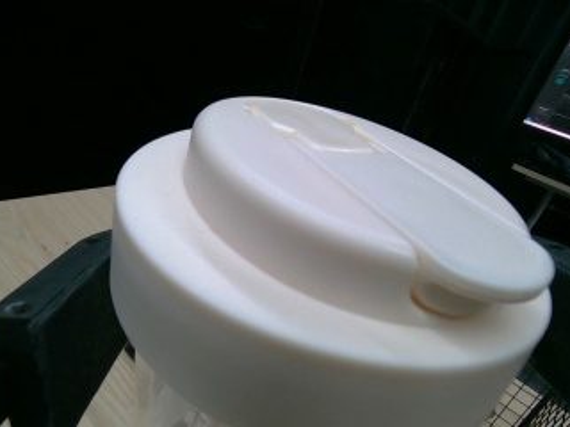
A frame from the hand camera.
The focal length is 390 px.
How far from the camera would you say the point at (556, 18) is? Roughly is fine. -> approx. 1.6m
What's the range from the camera to the point at (414, 125)? Roughly is fine. -> approx. 1.6m
Quick one: depth of the point at (474, 68)? Roughly is fine. -> approx. 1.5m
